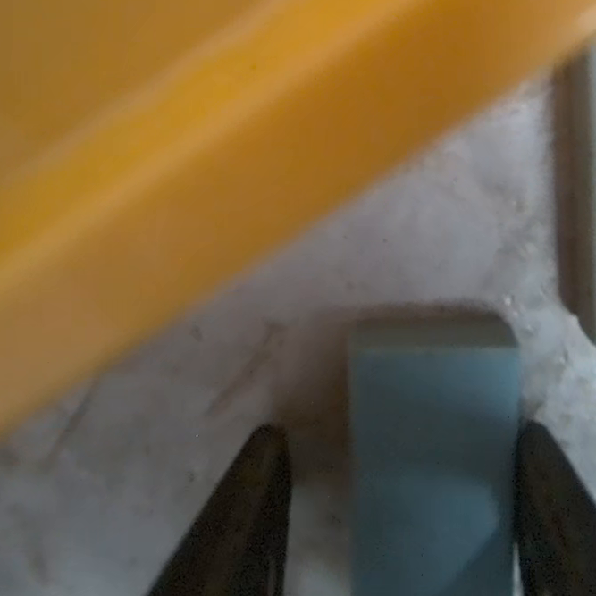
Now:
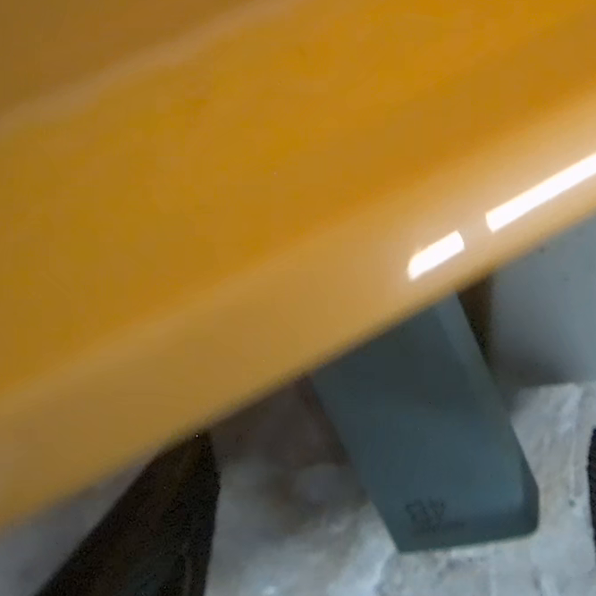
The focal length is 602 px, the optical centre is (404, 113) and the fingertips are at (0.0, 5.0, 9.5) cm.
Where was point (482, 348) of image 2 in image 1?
[580, 317]
